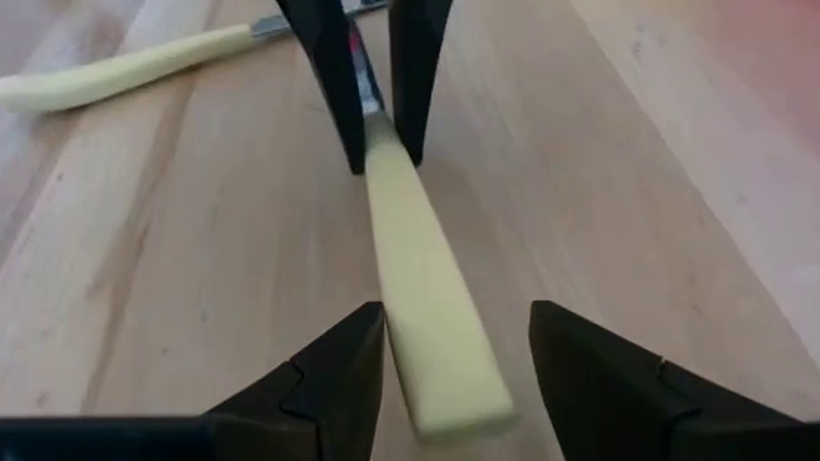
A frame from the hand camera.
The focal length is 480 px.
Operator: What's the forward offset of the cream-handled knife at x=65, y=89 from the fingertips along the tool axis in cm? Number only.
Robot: 11.7
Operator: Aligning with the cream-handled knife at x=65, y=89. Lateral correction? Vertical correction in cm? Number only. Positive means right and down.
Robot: -16.0, -4.5
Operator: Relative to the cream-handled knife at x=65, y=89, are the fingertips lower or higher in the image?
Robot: lower
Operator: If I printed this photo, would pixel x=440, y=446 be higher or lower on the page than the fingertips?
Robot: lower
